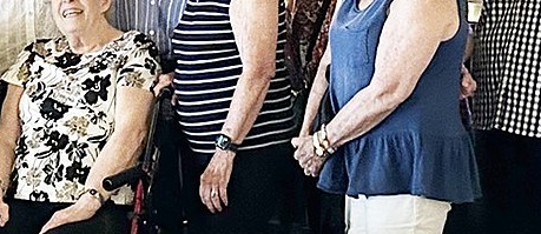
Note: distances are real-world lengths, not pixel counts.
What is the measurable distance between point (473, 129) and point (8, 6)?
1.34 m

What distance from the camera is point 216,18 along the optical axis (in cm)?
385

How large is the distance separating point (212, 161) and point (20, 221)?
0.51m

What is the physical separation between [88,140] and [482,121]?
1.01 metres

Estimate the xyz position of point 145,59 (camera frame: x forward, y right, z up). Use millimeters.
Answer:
(3875, -321, 148)

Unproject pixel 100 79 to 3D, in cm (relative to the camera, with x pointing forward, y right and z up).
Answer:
(389, -44, 10)

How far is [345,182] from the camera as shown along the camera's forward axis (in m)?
3.59

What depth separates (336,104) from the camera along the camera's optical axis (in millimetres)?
3587

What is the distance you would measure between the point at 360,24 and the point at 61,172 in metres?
0.90

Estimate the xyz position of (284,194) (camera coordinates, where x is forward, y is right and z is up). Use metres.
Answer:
(3.96, 0.04, -0.20)

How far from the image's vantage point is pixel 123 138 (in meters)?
3.81

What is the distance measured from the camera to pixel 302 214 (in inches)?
161

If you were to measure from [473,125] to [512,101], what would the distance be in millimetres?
156

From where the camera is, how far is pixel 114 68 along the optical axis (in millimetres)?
3880

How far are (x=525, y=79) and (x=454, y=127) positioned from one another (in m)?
0.48

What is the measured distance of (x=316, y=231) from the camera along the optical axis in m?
4.17

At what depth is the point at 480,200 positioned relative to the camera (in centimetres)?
409

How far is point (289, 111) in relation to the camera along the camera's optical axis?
3.93 m
